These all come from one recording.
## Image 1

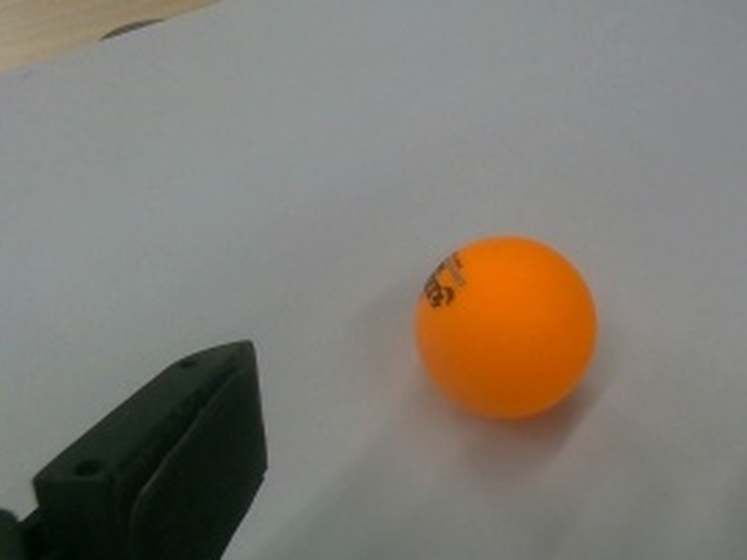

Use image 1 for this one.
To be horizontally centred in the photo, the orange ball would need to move left.
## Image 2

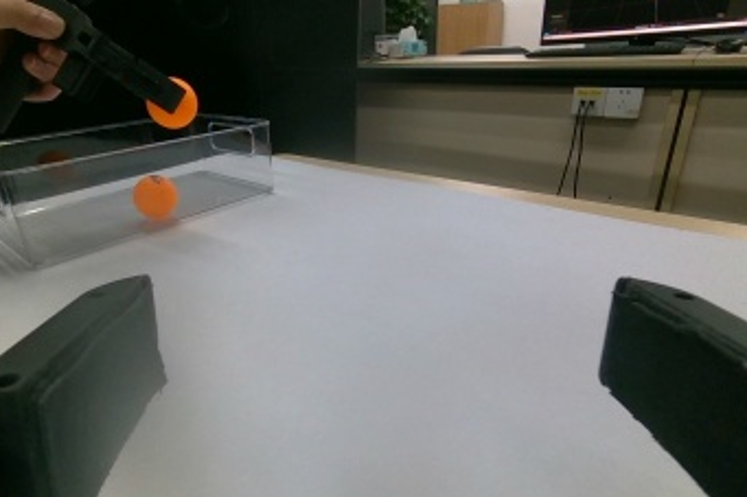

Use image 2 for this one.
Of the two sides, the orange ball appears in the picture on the left.
